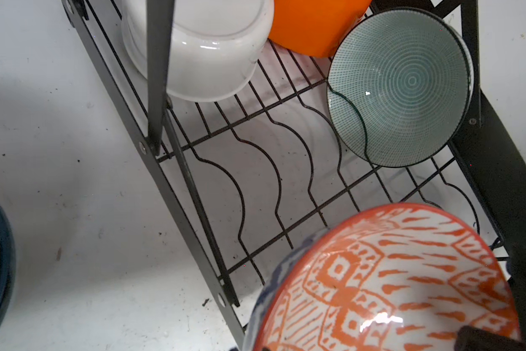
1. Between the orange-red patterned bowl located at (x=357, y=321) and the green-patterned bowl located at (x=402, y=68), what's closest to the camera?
the orange-red patterned bowl
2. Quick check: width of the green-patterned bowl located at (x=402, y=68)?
10.8 cm
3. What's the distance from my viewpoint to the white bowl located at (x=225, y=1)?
18.4 cm
